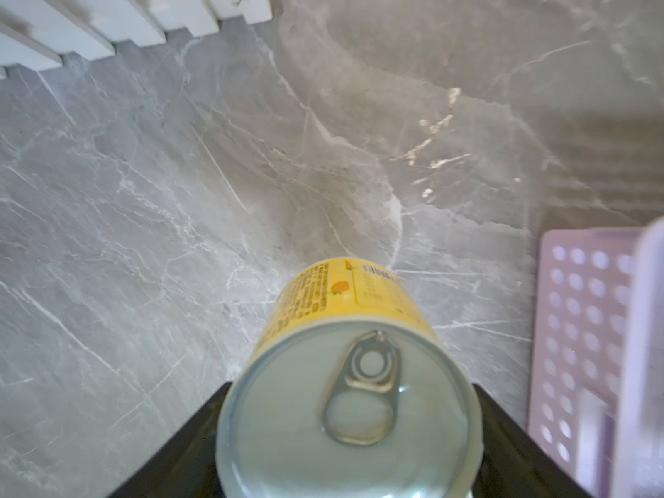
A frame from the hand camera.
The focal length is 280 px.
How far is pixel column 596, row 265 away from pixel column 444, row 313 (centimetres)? approx 9 centimetres
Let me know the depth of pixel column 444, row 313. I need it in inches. It's about 8 inches away.
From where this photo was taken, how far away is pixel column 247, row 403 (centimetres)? It's about 8 centimetres away.
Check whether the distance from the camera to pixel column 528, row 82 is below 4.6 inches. Nope
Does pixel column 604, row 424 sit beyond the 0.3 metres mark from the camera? Nope
